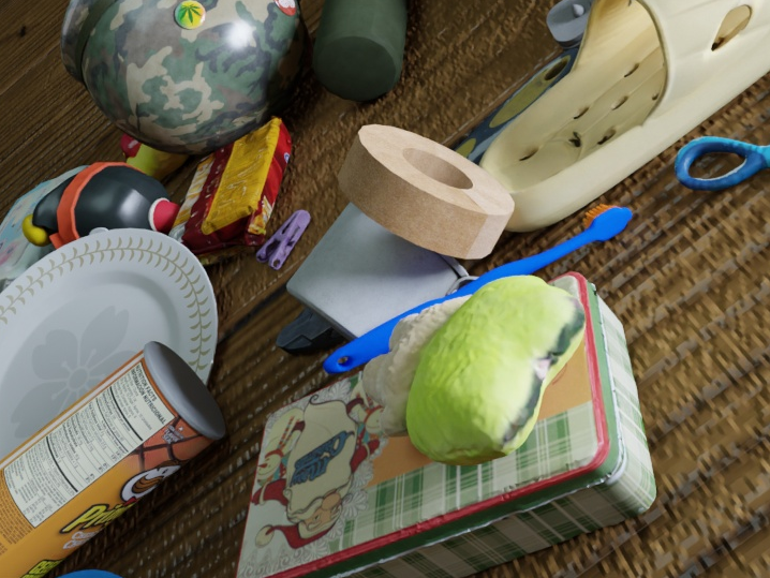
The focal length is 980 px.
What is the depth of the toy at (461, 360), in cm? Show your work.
Opposite edges: (533, 275), (430, 459)
Actual span ~ 9.3 cm
Apparent span = sqrt((533 - 430)**2 + (459 - 275)**2) = 211 px
Depth = focal length * actual span / apparent span = 980 * 9.3 / 211 = 43.2 cm
